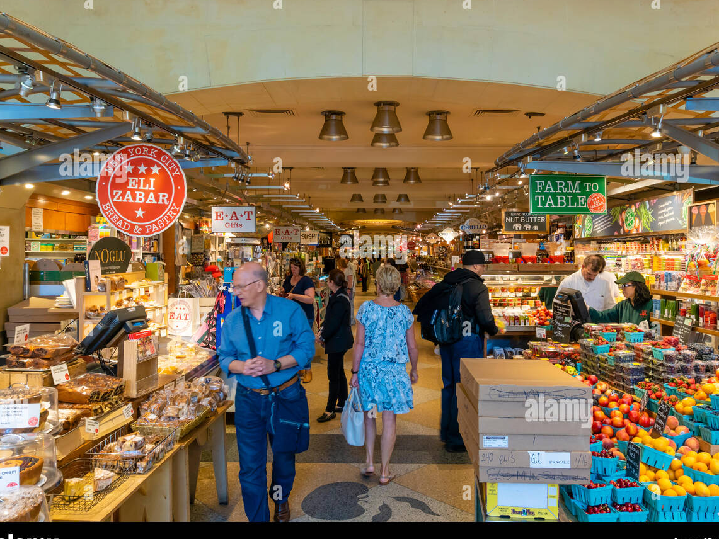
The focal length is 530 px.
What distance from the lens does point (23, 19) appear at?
18.8 ft

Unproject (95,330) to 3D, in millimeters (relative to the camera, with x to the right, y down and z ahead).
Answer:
(-1681, 392, 3424)

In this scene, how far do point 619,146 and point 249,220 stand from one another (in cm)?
727

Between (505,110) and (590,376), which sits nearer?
(590,376)

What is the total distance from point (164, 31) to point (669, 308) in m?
7.69

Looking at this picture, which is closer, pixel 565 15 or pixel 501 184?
pixel 565 15

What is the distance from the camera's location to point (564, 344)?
17.1ft

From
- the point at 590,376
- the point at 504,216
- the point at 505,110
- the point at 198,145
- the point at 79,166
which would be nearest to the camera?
the point at 590,376

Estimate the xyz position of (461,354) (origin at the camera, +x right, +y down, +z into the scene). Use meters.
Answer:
(0.97, 0.81, 5.02)

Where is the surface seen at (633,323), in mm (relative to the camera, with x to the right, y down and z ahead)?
(2902, 571, 5540)

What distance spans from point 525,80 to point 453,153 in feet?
16.7

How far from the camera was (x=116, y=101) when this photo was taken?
13.1 ft

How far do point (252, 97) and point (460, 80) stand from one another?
2.40 m

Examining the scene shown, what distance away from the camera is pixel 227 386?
4.96 metres

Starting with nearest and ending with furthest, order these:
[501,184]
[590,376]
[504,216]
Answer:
[590,376] < [501,184] < [504,216]

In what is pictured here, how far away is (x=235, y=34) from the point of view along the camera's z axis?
5.69 m

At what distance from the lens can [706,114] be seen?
5618 millimetres

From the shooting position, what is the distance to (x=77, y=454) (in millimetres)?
2753

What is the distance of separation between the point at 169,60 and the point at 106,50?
26.5 inches

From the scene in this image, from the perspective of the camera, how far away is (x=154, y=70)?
573 cm

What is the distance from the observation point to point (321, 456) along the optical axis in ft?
15.6

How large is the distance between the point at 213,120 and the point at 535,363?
7.41 m

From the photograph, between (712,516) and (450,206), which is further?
(450,206)
